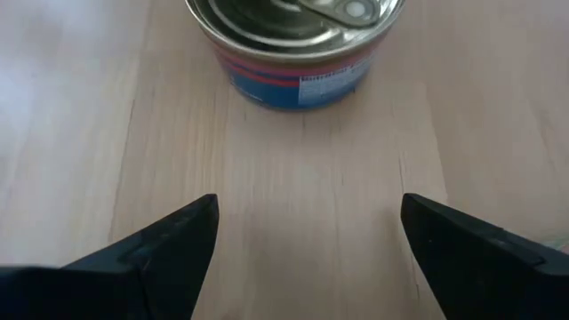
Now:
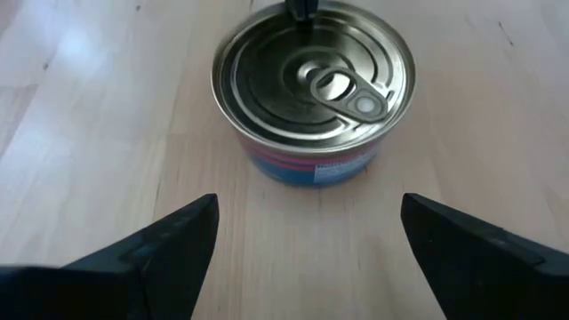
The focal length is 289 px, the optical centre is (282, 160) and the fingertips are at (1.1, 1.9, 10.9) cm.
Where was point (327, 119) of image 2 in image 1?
[312, 24]
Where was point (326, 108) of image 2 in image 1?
[312, 12]
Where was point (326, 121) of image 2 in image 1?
[311, 26]
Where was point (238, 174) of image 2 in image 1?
[217, 100]
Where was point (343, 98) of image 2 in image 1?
[330, 2]
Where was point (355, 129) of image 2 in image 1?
[343, 34]
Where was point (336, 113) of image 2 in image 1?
[322, 18]
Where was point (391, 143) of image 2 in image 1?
[381, 60]
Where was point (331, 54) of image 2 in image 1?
out of view
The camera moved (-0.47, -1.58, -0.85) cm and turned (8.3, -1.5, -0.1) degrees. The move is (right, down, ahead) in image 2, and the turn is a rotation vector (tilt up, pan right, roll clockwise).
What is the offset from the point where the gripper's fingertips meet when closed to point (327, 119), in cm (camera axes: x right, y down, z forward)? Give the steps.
In image 1: (312, 24)
Lens distortion: small
Without the rotation = (312, 24) rotated by (-8.3, 1.5, 0.1) degrees = (318, 72)
Parallax in y = 72 - 119 = -47 px
Pixels from centre = 72 - 160 = -88 px
Depth = (focal length * move down - pixels from centre * move ahead) / parallax = (289 * (-1.58) - (-88) * (-0.85)) / (-47) = (-456.62 - 74.8) / (-47) = -531.42 / (-47) = 11.3 cm
Right of the camera = (x - centre x) * depth / focal length = (327 - 282) * 11.3 / 289 = 1.8 cm
Down from the camera = (y - centre y) * depth / focal length = (119 - 160) * 11.3 / 289 = -1.6 cm
From the fingertips = (right, down, depth) - fingertips = (1.8, -1.6, 11.3) - (1.1, 1.9, 10.9) = (0.7, -3.5, 0.4) cm
Between the fingers? no
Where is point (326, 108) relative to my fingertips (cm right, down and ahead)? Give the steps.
In image 1: (312, 12)
Lens distortion: small
Without the rotation = (312, 12) rotated by (-8.3, 1.5, 0.1) degrees = (318, 61)
Parallax in y = 61 - 108 = -47 px
Pixels from centre = 61 - 160 = -99 px
Depth = (focal length * move down - pixels from centre * move ahead) / parallax = (289 * (-1.58) - (-99) * (-0.85)) / (-47) = (-456.62 - 84.15) / (-47) = -540.77 / (-47) = 11.5 cm
Right of the camera = (x - centre x) * depth / focal length = (326 - 282) * 11.5 / 289 = 1.8 cm
Down from the camera = (y - centre y) * depth / focal length = (108 - 160) * 11.5 / 289 = -2.1 cm
From the fingertips = (right, down, depth) - fingertips = (1.8, -2.1, 11.5) - (1.1, 1.9, 10.9) = (0.7, -4.0, 0.6) cm
Between the fingers? no
